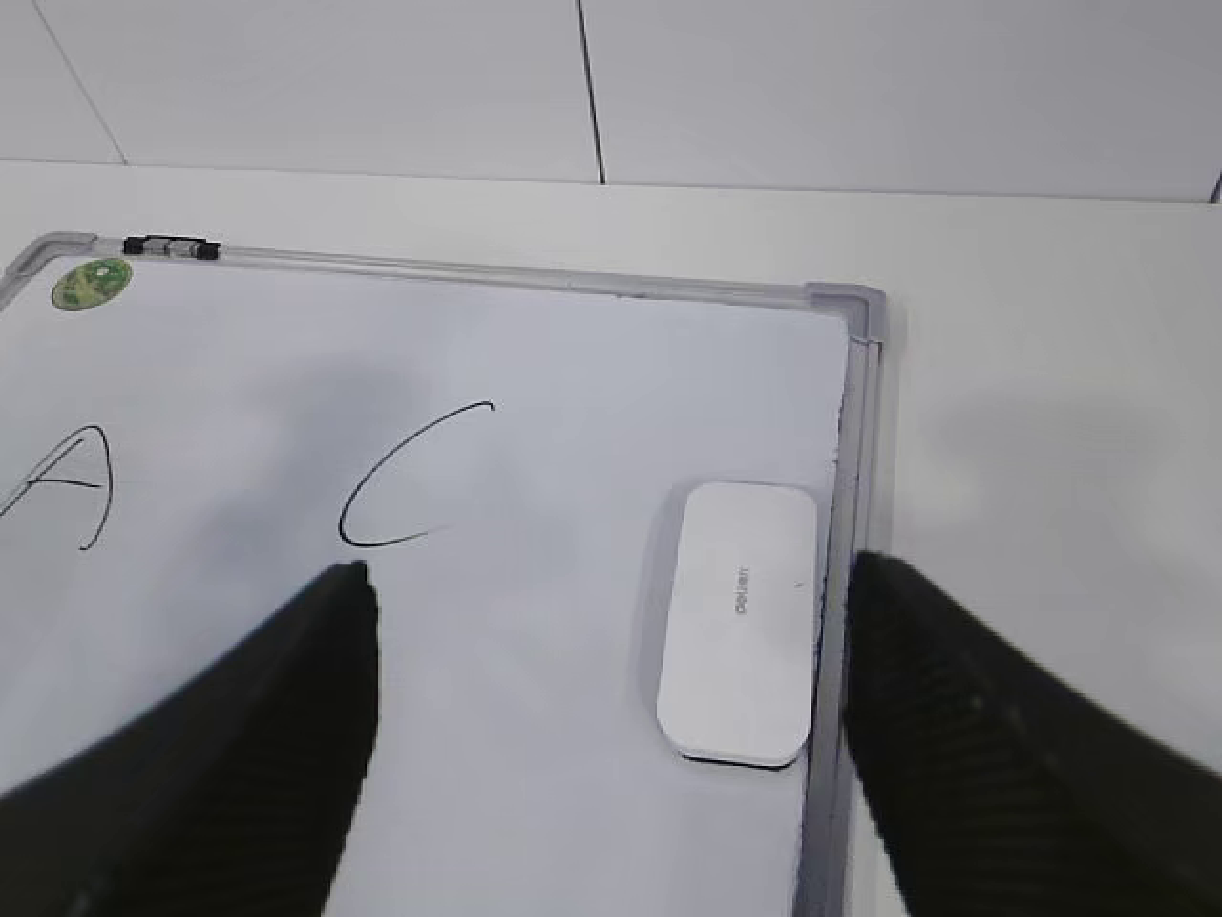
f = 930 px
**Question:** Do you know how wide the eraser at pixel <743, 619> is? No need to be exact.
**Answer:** 6 cm.

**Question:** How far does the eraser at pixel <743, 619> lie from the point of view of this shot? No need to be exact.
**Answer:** 41 cm.

